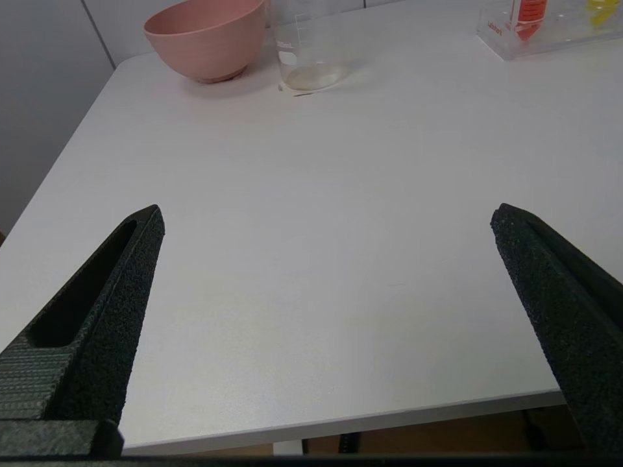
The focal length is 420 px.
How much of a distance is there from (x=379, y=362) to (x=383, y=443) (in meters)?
0.040

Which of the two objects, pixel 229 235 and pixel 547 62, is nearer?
pixel 229 235

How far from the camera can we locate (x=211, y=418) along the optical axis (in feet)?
0.719

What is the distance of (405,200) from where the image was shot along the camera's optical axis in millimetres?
309

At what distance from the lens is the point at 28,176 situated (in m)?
0.800

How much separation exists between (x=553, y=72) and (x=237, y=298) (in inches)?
14.07

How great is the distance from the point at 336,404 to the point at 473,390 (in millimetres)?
68

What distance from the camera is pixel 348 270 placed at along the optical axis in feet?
0.897

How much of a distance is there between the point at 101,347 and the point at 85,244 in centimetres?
29.3

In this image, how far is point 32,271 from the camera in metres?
0.322

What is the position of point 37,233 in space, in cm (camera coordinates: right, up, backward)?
(-23.8, 0.0, -35.3)

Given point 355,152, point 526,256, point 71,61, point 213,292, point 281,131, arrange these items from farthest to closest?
point 71,61
point 281,131
point 355,152
point 213,292
point 526,256

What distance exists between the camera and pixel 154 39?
0.460 metres

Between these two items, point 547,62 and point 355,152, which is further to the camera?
point 547,62

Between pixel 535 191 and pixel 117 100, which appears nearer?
pixel 535 191

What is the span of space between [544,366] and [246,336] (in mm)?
160

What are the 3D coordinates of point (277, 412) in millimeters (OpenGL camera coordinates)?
(-18, -92, -216)

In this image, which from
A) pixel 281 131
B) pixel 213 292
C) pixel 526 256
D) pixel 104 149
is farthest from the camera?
pixel 104 149

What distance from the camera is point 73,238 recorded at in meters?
0.341

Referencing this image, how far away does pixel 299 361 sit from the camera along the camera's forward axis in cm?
23.4

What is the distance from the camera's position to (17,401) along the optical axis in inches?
2.43

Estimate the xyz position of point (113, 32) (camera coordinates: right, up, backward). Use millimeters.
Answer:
(-303, 306, -622)

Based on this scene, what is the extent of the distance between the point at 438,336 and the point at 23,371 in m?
0.205
